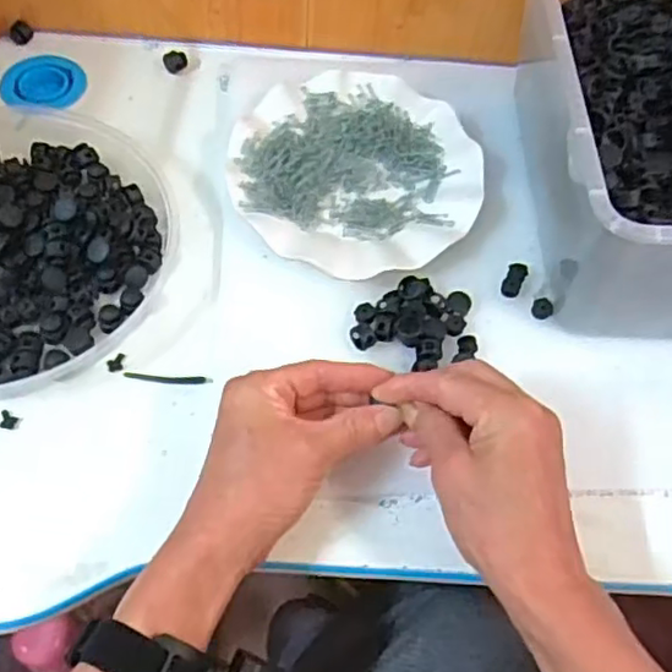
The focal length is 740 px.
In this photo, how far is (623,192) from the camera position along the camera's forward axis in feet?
1.420

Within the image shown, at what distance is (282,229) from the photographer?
20.30 inches

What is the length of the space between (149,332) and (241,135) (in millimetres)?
160

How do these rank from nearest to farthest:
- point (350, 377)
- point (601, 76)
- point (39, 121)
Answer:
point (350, 377) < point (601, 76) < point (39, 121)

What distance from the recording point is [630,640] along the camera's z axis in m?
0.351

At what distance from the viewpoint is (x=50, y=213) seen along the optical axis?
1.674ft

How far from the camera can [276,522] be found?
0.383 metres

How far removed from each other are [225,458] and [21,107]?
0.383 metres

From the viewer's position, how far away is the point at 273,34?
2.071ft

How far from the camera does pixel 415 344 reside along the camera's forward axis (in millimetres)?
485

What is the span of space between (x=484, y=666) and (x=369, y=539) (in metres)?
0.095

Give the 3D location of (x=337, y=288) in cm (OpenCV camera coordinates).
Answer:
(0.1, -3.3, 50.8)

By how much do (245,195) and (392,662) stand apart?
318 millimetres

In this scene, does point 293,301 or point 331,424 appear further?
point 293,301

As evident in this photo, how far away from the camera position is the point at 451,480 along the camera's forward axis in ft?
1.202

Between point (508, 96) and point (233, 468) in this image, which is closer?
point (233, 468)

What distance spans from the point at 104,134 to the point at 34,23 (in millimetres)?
181

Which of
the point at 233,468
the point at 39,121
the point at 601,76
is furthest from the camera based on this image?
the point at 39,121

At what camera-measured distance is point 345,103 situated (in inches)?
22.78

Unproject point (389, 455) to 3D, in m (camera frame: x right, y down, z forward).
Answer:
(0.033, 0.074, 0.460)

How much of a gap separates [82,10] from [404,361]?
426mm

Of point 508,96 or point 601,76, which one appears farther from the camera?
point 508,96

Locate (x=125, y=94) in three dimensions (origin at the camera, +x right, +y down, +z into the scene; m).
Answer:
(-0.175, -0.201, 0.617)
